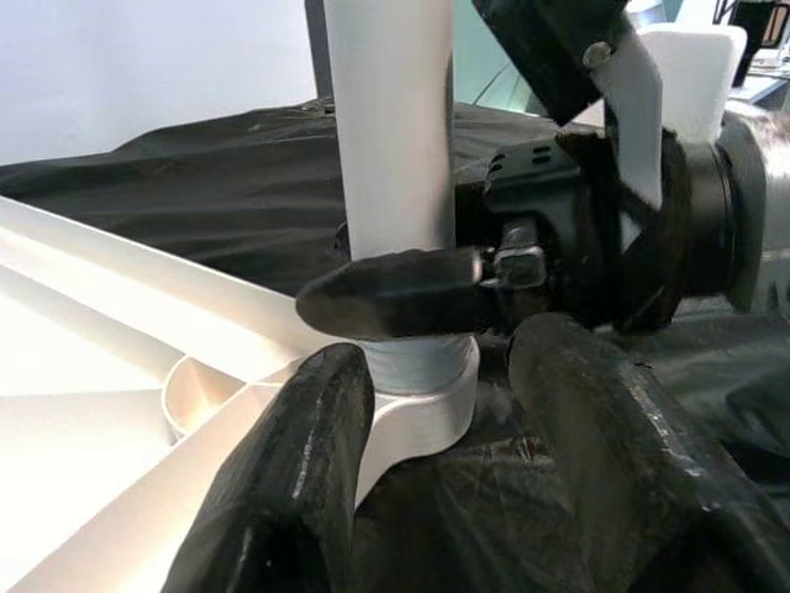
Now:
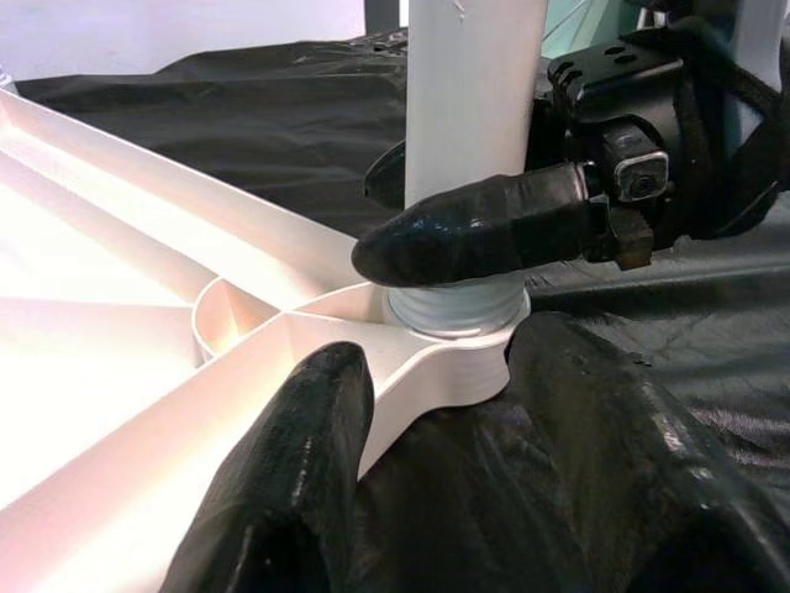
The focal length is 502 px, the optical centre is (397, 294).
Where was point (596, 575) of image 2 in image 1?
on the gripper
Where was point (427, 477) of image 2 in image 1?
[387, 526]
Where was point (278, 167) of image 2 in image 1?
[235, 235]
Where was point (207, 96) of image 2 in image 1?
[165, 171]
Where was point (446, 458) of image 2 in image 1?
[403, 506]
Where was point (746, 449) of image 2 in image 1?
hidden
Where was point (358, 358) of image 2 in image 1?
on the gripper
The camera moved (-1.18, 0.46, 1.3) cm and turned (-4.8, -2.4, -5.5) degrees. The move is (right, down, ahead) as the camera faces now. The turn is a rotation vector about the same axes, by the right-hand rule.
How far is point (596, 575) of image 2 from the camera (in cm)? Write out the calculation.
Same point in image 1: it moves with the camera, so can't triangulate
Estimated depth ≈ 6.5 cm
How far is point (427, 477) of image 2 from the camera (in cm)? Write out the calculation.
Same point in image 1: (387, 526)
Lens distortion: small
Without the rotation = (387, 526) rotated by (4.8, 2.4, 5.5) degrees = (389, 476)
Shift in x = 389 - 427 = -38 px
Pixels from centre = 389 - 397 = -8 px
Depth = (focal length * move right - pixels from centre * move ahead) / shift = (502 * (-1.18) - (-8) * 1.3) / (-38) = (-592.36 - (-10.4)) / (-38) = -581.96 / (-38) = 15.3 cm
